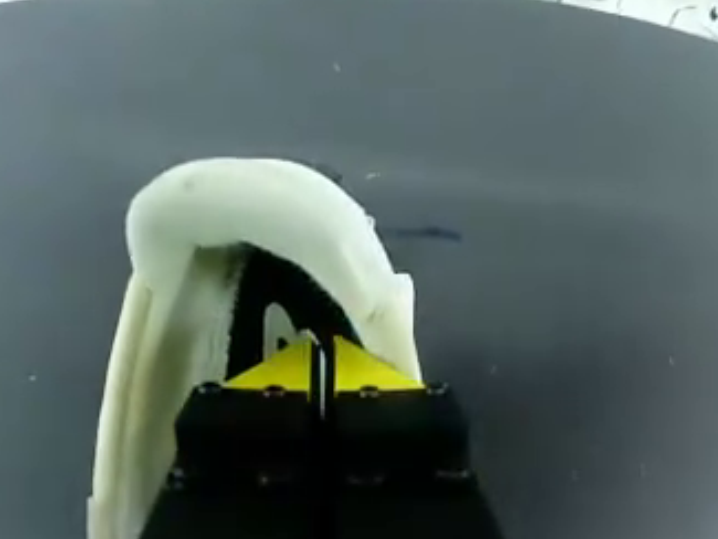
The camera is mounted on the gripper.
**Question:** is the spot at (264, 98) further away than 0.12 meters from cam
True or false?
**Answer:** True.

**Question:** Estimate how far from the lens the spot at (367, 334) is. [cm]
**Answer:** Roughly 11.1 centimeters.

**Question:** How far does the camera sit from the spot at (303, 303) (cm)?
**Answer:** Roughly 12.7 centimeters.

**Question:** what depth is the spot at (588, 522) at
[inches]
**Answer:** Roughly 6.8 inches.

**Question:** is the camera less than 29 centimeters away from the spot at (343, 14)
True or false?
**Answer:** True.

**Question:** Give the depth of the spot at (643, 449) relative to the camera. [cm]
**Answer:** Roughly 18.0 centimeters.

